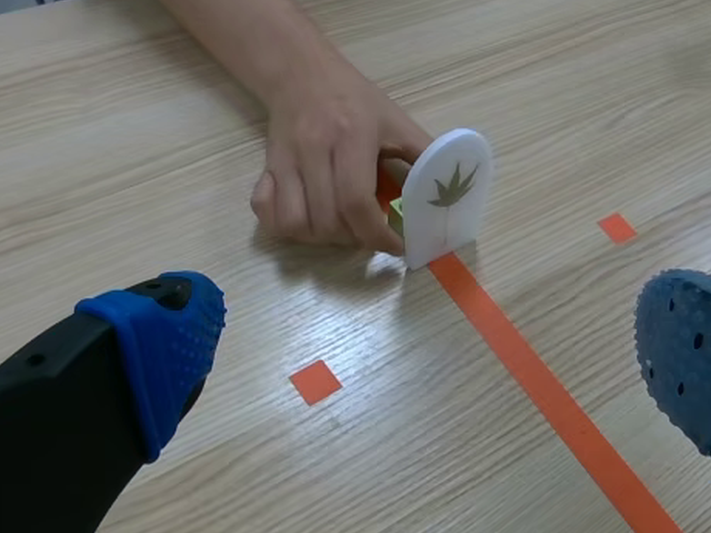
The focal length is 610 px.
deeper object, the spot at (574, 475) vs the spot at (159, 115) - The spot at (159, 115)
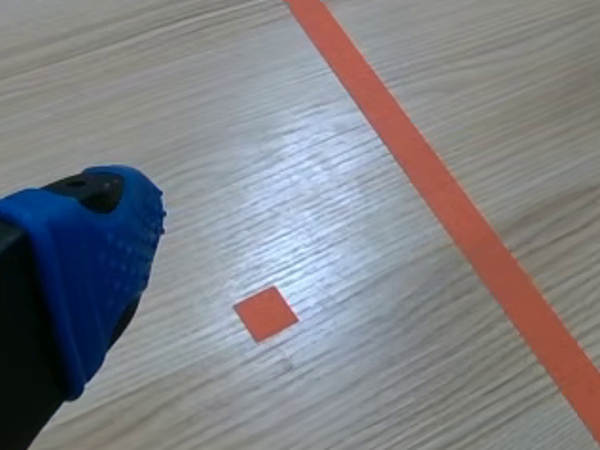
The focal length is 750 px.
deeper object, the spot at (123, 108) vs the spot at (19, 239) - The spot at (123, 108)
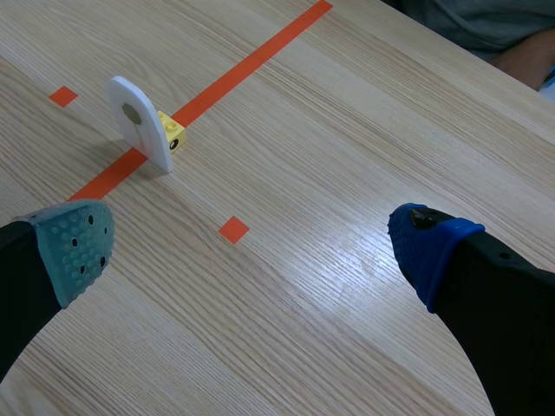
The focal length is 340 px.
deeper object, the spot at (414, 98) vs the spot at (511, 289) - The spot at (414, 98)
